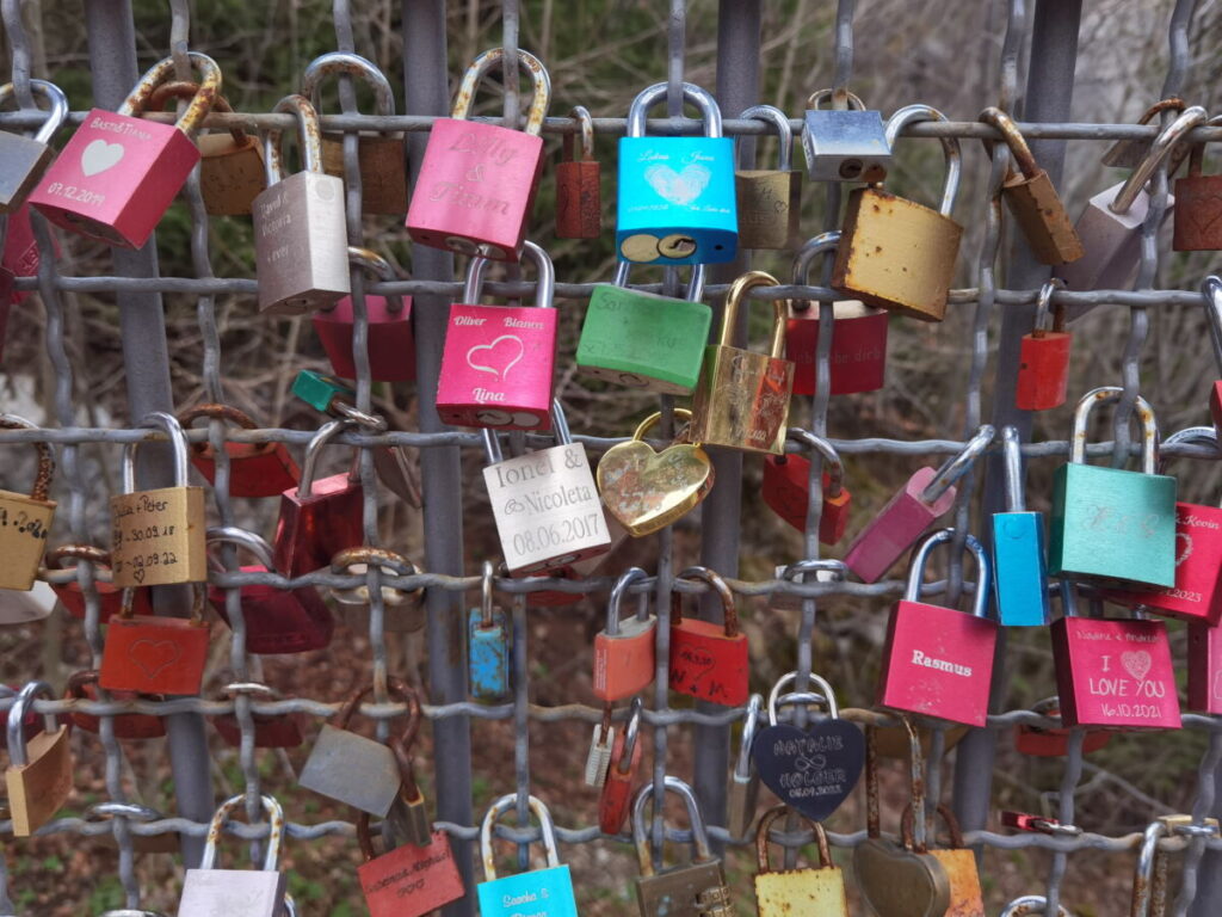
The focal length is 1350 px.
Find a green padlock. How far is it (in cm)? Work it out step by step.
Position in the image: (1112, 511)
Edge pixels: (1105, 387), (1117, 582)
Apparent size = sqrt((1117 - 1105)^2 + (582 - 387)^2) = 195 px
True size ≈ 6.3 cm
Distance = focal length * true size / apparent size = 1350 * 6.3 / 195 = 43.6 cm
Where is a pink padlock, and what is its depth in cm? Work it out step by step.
Position in the image: (480, 172)
Edge pixels: (454, 251), (519, 50)
Apparent size = sqrt((519 - 454)^2 + (251 - 50)^2) = 211 px
True size ≈ 6.5 cm
Distance = focal length * true size / apparent size = 1350 * 6.5 / 211 = 41.6 cm
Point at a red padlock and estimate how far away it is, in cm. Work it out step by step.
Position in the image: (938, 646)
Edge pixels: (936, 717), (949, 528)
Apparent size = sqrt((949 - 936)^2 + (717 - 528)^2) = 189 px
True size ≈ 6.3 cm
Distance = focal length * true size / apparent size = 1350 * 6.3 / 189 = 45.0 cm
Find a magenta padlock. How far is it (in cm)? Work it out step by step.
Position in the image: (128, 164)
Edge pixels: (66, 227), (215, 61)
Apparent size = sqrt((215 - 66)^2 + (227 - 61)^2) = 223 px
True size ≈ 7.0 cm
Distance = focal length * true size / apparent size = 1350 * 7.0 / 223 = 42.4 cm
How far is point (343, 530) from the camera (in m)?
0.483
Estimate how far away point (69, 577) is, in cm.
47.4
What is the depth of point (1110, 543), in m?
0.438
